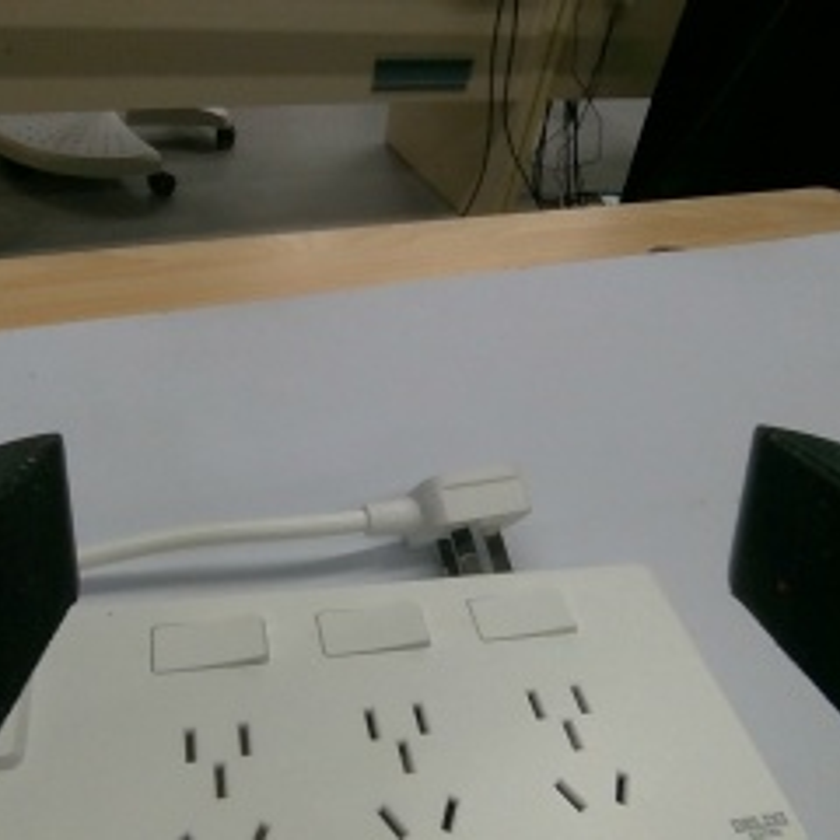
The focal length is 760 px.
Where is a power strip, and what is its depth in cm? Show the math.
Pixel: (463, 708)
Endpoints: (33, 703), (726, 703)
Span in the image = 726 - 33 = 693 px
Actual span ≈ 18.0 cm
Distance from the camera = focal length × actual span / span in the image = 760 × 18.0 / 693 = 19.7 cm
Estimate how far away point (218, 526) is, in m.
0.234
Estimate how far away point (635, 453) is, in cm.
31.4
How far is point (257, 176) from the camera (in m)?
1.837
